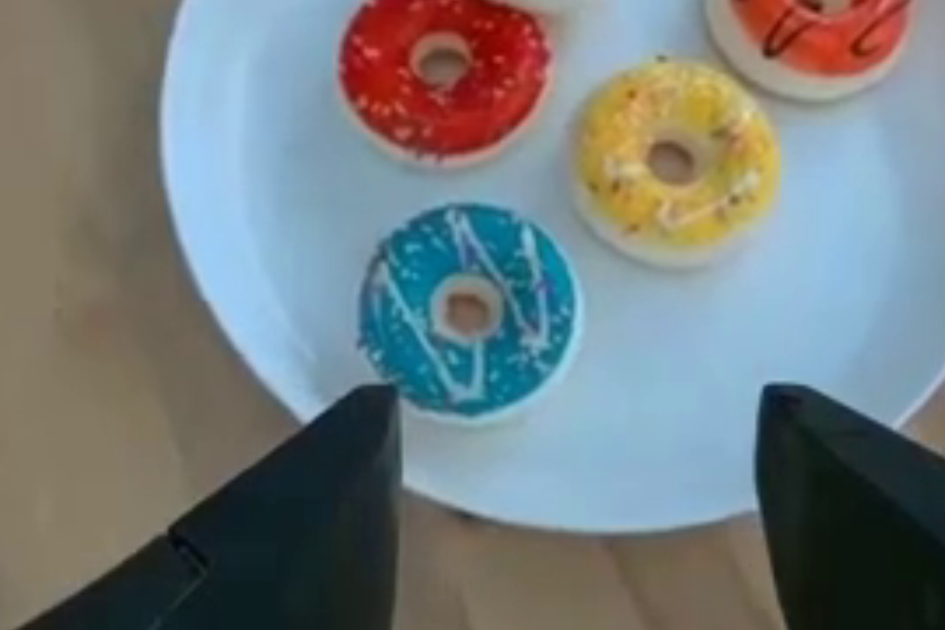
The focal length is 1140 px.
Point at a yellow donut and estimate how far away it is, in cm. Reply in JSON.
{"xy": [677, 183], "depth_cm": 26.9}
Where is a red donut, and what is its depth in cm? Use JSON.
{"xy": [442, 61], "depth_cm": 27.6}
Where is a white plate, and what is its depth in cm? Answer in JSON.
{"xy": [845, 299], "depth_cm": 26.7}
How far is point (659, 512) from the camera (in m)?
0.236
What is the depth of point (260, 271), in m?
0.260
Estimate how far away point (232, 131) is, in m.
0.269
